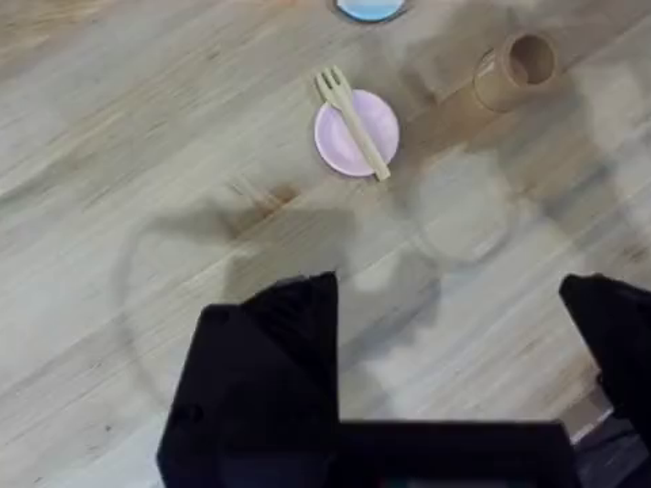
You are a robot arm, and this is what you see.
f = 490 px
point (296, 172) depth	17.9 in
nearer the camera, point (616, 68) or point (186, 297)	point (186, 297)
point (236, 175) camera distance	17.6 in
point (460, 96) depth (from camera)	18.9 in
